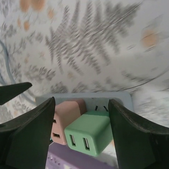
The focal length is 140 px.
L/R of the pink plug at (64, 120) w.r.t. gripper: left
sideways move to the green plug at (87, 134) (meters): right 0.006
